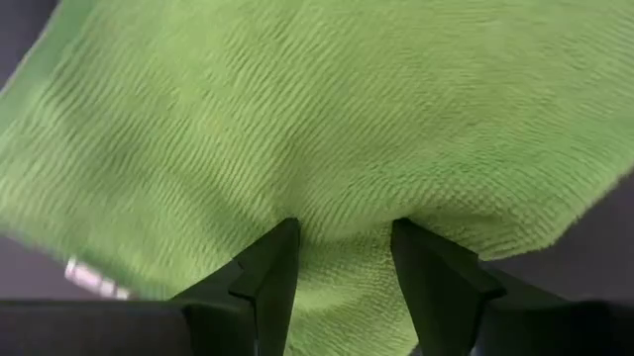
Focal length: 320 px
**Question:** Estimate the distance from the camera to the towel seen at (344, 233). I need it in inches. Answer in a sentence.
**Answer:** The z-distance from the camera to the towel seen at (344, 233) is 4.6in.

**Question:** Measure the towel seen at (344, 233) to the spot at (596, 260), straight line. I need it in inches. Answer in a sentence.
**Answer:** The real-world distance between the towel seen at (344, 233) and the spot at (596, 260) is approximately 3.8in.

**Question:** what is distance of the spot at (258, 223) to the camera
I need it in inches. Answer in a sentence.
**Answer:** The spot at (258, 223) has a depth from the camera of 4.8in.

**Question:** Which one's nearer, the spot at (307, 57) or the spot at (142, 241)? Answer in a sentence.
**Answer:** Looking at the spot at (307, 57) and the spot at (142, 241), the camera sits closer to the spot at (307, 57).

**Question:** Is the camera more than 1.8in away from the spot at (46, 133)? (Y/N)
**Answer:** Y

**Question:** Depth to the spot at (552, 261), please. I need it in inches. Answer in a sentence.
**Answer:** The estimated depth of the spot at (552, 261) from the camera is 4.8in.

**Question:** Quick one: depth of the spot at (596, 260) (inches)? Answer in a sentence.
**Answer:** In this image, the depth of the spot at (596, 260) is roughly 4.7in.

